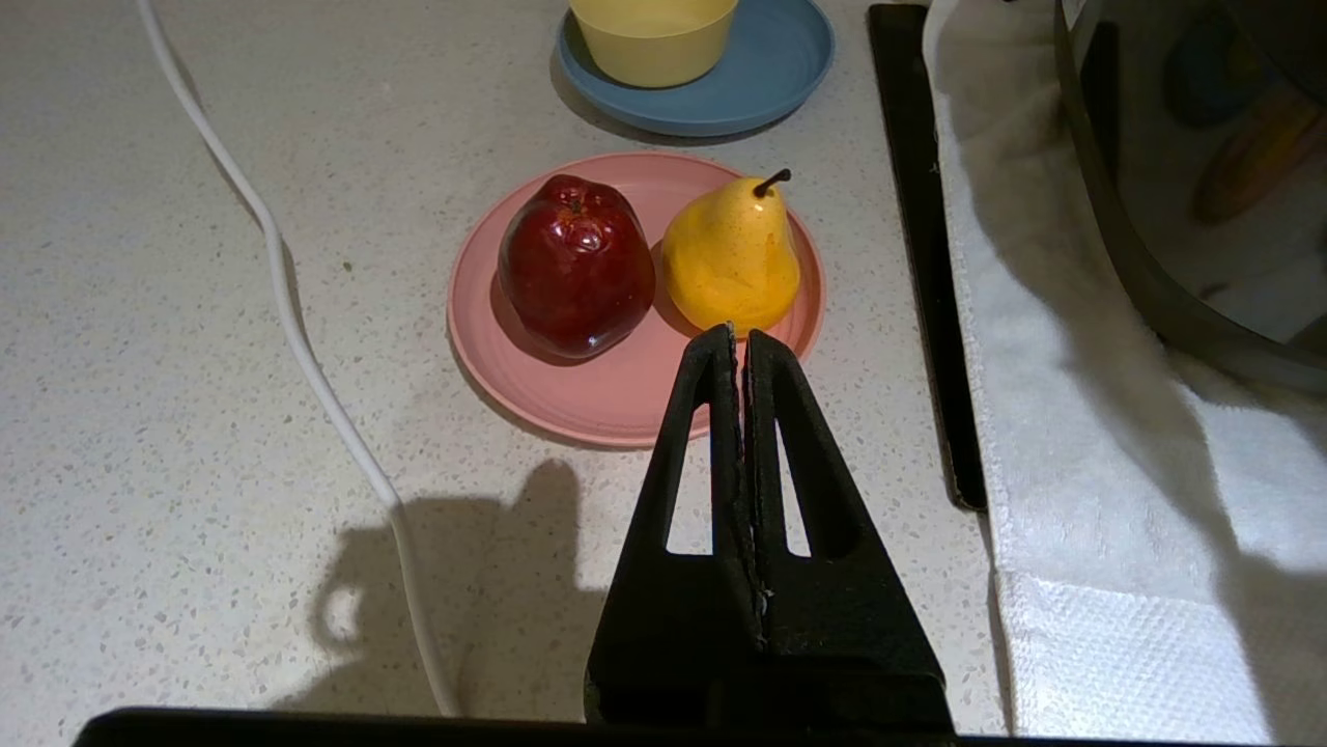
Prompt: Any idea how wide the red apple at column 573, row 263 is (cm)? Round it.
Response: 8 centimetres

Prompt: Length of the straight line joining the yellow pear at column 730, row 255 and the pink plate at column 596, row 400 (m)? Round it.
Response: Looks like 0.10 metres.

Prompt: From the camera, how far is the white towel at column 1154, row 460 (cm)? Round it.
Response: The white towel at column 1154, row 460 sits about 32 centimetres away.

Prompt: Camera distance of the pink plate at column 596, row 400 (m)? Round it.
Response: 0.35 metres.

